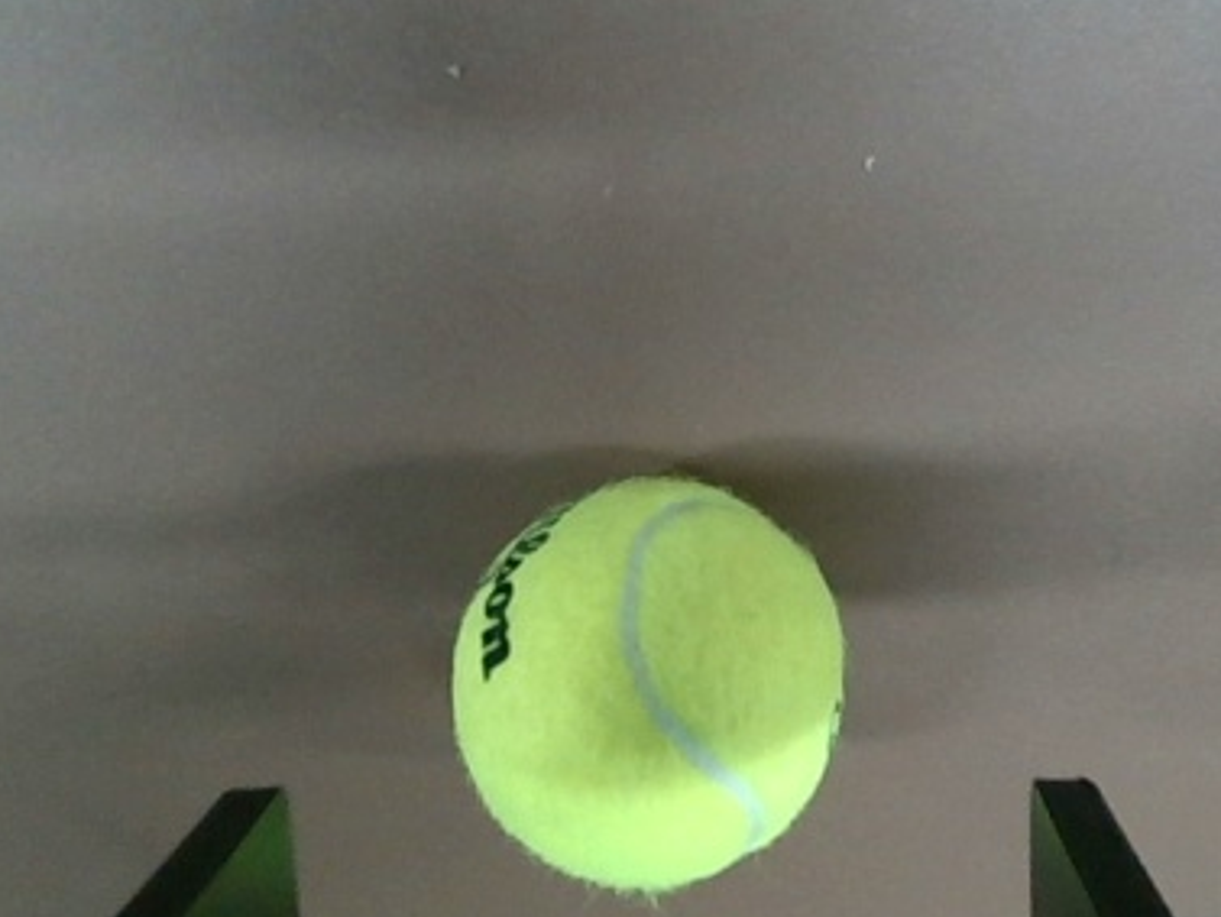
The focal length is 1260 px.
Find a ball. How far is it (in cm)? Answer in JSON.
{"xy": [649, 662], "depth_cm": 18.8}
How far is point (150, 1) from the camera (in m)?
0.214
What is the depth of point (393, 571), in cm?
24.9
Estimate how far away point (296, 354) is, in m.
0.234
